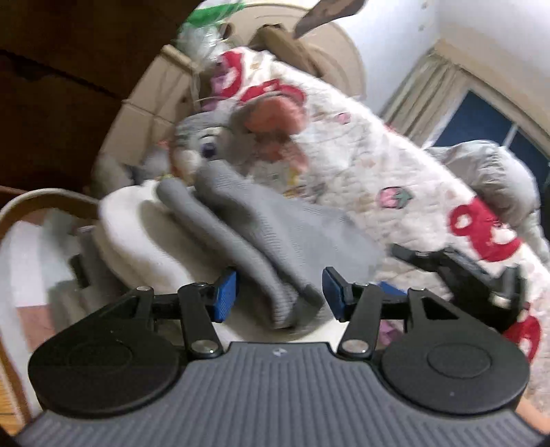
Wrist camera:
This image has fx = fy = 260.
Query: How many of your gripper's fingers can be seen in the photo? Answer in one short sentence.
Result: Two of my gripper's fingers can be seen.
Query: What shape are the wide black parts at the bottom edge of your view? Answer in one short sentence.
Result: They are broad and rounded, a bit like discs.
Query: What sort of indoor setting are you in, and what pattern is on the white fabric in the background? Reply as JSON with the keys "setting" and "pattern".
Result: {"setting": "a room in a home, possibly a bedroom", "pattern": "floral"}
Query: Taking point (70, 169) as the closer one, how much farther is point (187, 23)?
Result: Roughly 15.6 centimetres.
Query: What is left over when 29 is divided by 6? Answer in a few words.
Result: A remainder of 5
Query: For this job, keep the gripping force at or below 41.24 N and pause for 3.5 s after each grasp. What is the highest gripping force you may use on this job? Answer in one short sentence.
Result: The highest gripping force I may use is 41.24 N.
